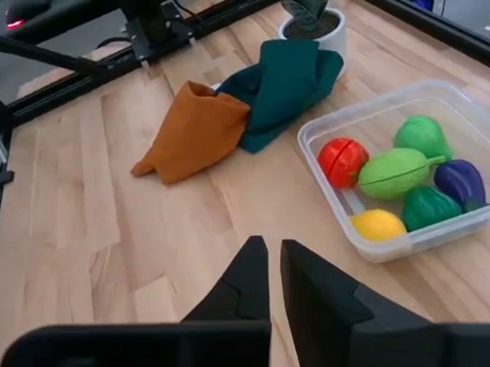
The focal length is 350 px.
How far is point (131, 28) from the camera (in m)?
0.785
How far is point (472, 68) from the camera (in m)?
0.461
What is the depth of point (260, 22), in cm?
70.4
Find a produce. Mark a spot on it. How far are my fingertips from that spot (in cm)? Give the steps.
Where the fingertips would meet: at (270, 255), depth ≈ 10.9 cm
Produce: at (397, 174), depth ≈ 33.7 cm
Forward = object depth - fingertip depth = 33.7 - 10.9 = 22.8 cm
Right of the fingertips ≈ 14.7 cm
Down from the fingertips ≈ -3.9 cm
Distance = √(forward² + right² + down²) = √(22.8² + 14.7² + (-3.9)²) = 27.4 cm
